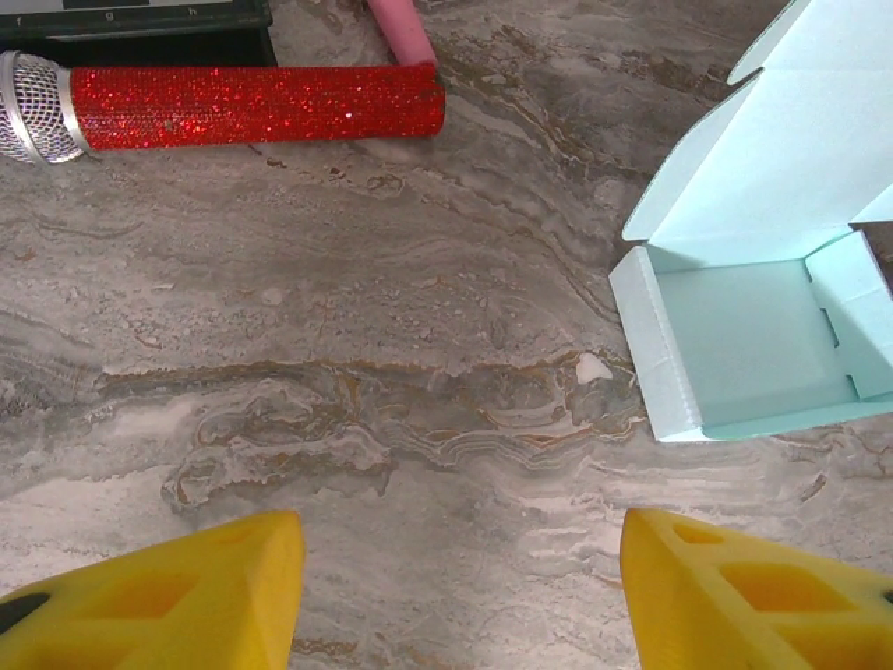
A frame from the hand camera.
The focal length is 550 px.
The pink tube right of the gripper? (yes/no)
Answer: No.
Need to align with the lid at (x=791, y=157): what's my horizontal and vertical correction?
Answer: Right: 0.158 m and up: 0.037 m.
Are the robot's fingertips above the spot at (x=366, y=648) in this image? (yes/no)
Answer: Yes.
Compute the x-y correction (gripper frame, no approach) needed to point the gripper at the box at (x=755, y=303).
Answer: Right: 0.188 m and down: 0.059 m.
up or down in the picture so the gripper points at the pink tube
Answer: Up.
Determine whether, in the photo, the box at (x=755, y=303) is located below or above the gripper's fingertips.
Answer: Above.
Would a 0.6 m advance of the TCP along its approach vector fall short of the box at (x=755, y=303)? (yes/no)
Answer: No.
